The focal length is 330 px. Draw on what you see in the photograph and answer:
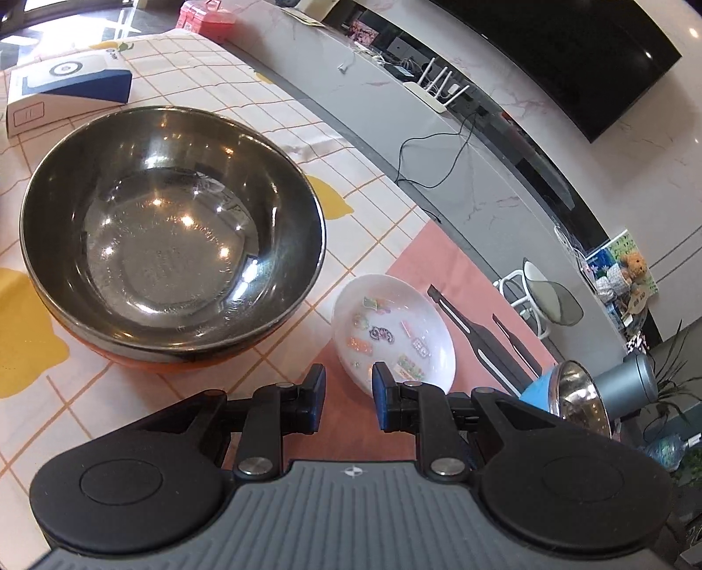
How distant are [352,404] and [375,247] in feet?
0.431

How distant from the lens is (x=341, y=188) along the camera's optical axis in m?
0.280

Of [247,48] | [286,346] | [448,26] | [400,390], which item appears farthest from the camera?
[247,48]

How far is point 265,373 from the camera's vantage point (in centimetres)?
16.1

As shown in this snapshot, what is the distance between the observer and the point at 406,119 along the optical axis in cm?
114.4

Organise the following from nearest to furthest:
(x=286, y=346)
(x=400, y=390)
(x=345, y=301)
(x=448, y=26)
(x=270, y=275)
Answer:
(x=400, y=390) → (x=270, y=275) → (x=286, y=346) → (x=345, y=301) → (x=448, y=26)

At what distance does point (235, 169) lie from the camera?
0.141 metres

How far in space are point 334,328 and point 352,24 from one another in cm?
167.0

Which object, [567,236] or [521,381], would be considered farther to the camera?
[567,236]

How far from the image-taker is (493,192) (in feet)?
3.732

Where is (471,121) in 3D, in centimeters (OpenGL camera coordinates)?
(51.9, 74.4, -121.2)

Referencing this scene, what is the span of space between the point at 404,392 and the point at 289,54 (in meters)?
1.571

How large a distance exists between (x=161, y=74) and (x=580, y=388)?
494mm

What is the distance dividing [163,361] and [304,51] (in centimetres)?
152.6

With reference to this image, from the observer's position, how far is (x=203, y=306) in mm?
122

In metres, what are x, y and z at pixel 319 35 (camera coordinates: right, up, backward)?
(-0.139, 1.103, -1.078)

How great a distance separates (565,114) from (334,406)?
1468mm

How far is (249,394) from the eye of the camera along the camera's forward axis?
0.151 meters

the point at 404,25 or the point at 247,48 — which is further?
the point at 247,48

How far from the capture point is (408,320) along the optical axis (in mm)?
235

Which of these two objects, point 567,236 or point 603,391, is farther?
point 567,236

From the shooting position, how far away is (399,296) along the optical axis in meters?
0.240

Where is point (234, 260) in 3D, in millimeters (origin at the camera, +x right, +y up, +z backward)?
(-52, 14, -138)
